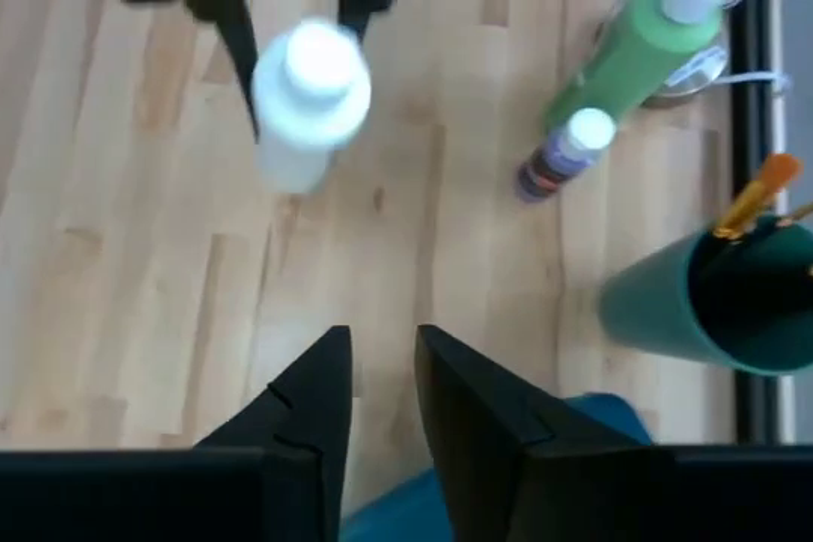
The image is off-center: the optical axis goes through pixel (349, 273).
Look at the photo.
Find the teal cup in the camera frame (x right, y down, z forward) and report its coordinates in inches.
(9.5, 1.1, 11.7)
